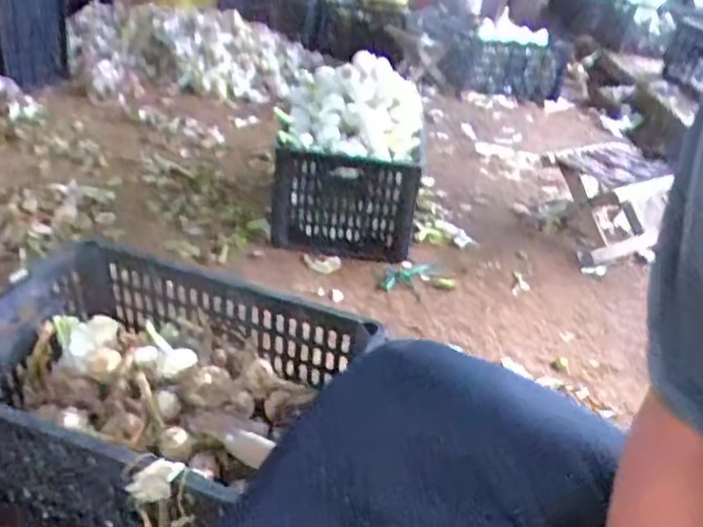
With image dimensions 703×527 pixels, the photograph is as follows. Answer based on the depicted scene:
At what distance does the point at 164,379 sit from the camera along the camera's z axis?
2.550ft

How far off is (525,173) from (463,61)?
3.166 ft

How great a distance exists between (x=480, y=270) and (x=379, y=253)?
22.2 cm

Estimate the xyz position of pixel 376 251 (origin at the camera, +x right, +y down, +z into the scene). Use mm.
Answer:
(53, -26, 1356)

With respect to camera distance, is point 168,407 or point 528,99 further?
point 528,99

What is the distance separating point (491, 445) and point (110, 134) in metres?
1.73

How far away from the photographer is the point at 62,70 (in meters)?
1.88

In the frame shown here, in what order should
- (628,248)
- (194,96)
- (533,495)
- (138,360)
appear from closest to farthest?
(533,495)
(138,360)
(628,248)
(194,96)

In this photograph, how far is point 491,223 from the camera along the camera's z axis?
1.57 metres

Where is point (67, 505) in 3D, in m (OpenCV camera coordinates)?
(-0.307, 0.262, 0.681)

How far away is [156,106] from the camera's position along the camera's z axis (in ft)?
6.71

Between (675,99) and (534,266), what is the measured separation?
1.66 m

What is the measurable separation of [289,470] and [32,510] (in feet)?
1.38

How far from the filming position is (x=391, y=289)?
127.1 centimetres

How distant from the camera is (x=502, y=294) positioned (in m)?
1.30

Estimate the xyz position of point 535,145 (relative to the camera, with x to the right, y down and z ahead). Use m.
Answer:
(0.647, -0.417, 2.221)

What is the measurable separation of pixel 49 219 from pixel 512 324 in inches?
39.18

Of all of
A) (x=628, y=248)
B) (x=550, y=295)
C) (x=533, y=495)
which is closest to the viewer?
(x=533, y=495)

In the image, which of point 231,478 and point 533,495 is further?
point 231,478

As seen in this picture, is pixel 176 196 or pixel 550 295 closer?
pixel 550 295

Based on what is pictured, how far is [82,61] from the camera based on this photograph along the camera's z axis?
1.98 metres

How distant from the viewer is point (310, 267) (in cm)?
127.5

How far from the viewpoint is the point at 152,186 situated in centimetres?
159.9
